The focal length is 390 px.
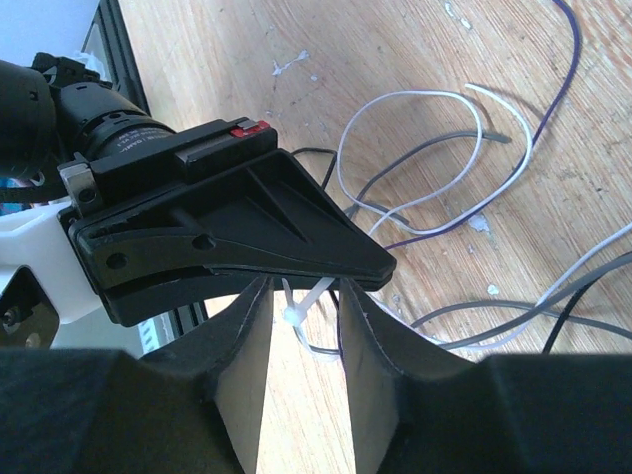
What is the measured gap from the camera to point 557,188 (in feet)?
0.57

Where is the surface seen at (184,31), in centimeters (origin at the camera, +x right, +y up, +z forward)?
(-14.3, 22.3, 42.4)

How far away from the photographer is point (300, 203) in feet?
0.62

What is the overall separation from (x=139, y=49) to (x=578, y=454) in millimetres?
598

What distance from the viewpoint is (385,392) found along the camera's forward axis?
0.05m

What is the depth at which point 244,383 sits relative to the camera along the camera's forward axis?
0.09 meters

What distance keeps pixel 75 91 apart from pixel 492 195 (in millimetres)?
233

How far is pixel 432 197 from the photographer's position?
8.52 inches

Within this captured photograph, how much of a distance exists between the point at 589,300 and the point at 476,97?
0.11 metres

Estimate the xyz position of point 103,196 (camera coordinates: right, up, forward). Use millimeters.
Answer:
(-84, 16, 154)

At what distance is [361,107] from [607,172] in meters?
0.14

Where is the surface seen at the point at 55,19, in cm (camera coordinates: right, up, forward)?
(-42.3, 35.3, 63.5)

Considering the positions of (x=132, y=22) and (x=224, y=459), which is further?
(x=132, y=22)

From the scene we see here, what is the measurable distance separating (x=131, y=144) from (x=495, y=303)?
7.49 inches

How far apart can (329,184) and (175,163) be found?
121 mm

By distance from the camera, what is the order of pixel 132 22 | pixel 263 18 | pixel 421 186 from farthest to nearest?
pixel 132 22 → pixel 263 18 → pixel 421 186

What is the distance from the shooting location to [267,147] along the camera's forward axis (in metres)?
0.19

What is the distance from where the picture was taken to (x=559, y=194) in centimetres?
17.4

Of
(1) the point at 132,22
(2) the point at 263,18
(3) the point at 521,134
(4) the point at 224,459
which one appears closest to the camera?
(4) the point at 224,459

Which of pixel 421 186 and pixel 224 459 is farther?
pixel 421 186

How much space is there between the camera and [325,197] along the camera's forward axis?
0.607ft

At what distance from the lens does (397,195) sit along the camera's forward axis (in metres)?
0.23

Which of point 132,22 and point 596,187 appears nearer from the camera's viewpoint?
point 596,187
